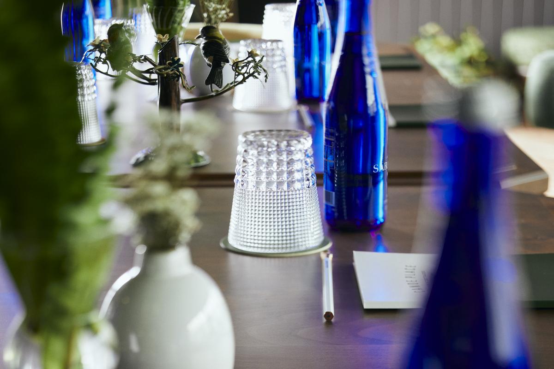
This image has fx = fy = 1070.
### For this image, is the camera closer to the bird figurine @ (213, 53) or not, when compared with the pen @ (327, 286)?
no

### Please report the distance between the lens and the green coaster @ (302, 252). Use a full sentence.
From the lens, the green coaster @ (302, 252) is about 1003 mm away.

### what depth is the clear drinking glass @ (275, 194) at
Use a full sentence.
The estimated depth of the clear drinking glass @ (275, 194) from the camera is 979 mm.

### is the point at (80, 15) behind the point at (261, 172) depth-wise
yes

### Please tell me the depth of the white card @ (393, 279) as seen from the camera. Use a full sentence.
The depth of the white card @ (393, 279) is 940 mm.

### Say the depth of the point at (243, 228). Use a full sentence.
Looking through the camera, the point at (243, 228) is about 1007 mm away.

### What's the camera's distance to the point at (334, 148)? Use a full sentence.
The depth at the point at (334, 148) is 1051 mm.

